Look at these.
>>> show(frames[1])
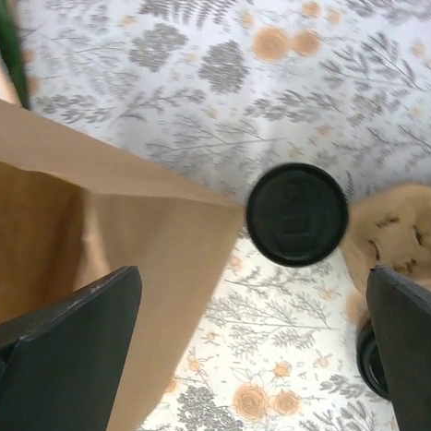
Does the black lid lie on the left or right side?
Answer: right
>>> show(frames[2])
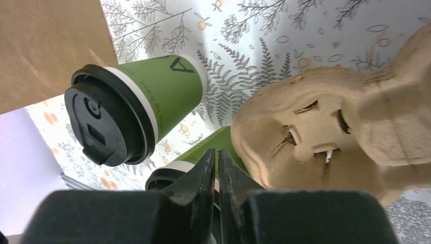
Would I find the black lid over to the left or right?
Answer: left
